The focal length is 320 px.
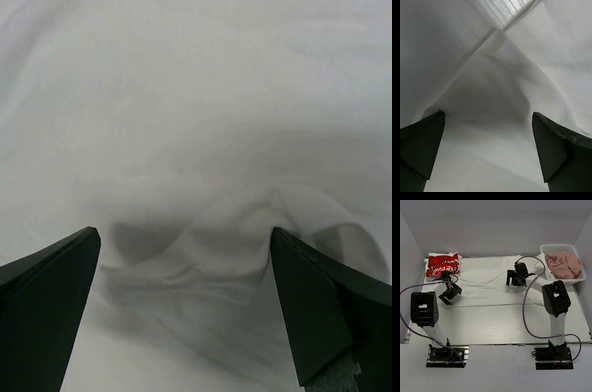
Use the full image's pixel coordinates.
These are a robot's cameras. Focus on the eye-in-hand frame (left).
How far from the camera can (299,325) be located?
10.9cm

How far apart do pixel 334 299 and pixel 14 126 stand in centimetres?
17.8

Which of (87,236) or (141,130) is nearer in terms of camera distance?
(87,236)

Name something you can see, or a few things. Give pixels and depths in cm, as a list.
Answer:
- raised wrinkle (214,237): 16.0 cm

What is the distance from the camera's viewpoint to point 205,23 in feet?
0.47

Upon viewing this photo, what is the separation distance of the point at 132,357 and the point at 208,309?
2.29 inches

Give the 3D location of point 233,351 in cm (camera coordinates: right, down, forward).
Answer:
(2.0, 8.3, 16.9)

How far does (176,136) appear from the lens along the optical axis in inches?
6.12

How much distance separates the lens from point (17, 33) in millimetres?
165

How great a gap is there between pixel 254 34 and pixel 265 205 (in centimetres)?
7.7

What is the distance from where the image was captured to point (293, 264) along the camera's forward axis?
0.383 feet

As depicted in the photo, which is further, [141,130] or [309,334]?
[141,130]

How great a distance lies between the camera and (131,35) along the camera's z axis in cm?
15.2

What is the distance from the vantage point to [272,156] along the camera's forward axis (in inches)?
5.77

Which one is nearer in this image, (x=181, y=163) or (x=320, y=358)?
(x=320, y=358)

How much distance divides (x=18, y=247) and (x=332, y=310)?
0.583 feet

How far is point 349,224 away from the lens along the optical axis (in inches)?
5.66

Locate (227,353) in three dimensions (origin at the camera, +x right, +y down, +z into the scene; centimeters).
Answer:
(1.7, 8.5, 17.0)
